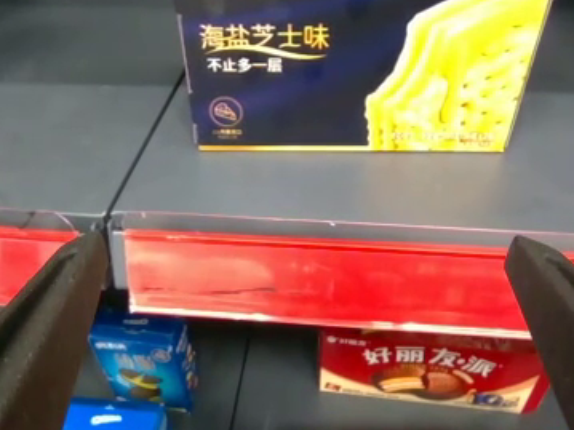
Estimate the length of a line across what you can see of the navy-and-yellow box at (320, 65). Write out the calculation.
Physical size ≈ 18.6 cm
Edge pixels: (186, 65), (530, 65)
Size in pixels = 530 − 186 = 344 px
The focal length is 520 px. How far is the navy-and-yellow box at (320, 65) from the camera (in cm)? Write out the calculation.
Depth = focal length × physical size ÷ size in pixels = 520 × 18.6 ÷ 344 = 28.1 cm
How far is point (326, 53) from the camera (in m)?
0.273
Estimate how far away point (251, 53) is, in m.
0.272
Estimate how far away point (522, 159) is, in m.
0.299
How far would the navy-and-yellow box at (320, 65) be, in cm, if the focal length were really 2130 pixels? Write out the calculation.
Depth = focal length × physical size ÷ size in pixels = 2130 × 18.6 ÷ 344 = 115.2 cm
